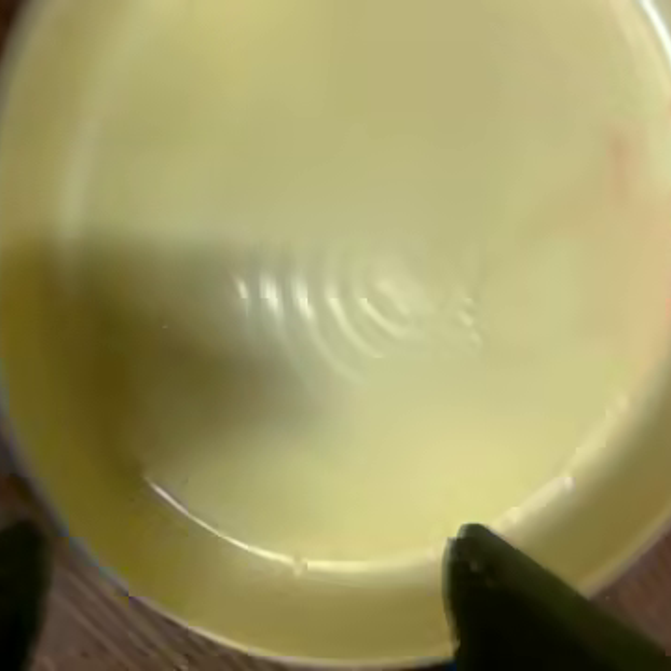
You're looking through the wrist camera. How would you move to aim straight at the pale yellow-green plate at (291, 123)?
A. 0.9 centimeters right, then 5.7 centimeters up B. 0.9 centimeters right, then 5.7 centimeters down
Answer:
A
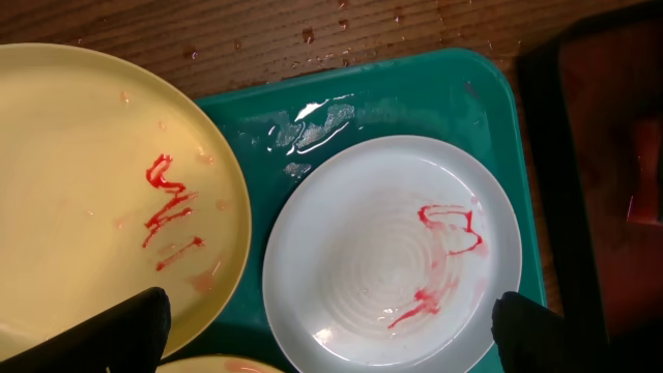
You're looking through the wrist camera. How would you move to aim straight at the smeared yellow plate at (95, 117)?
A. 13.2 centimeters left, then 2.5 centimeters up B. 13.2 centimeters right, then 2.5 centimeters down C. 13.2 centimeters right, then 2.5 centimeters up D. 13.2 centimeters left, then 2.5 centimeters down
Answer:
A
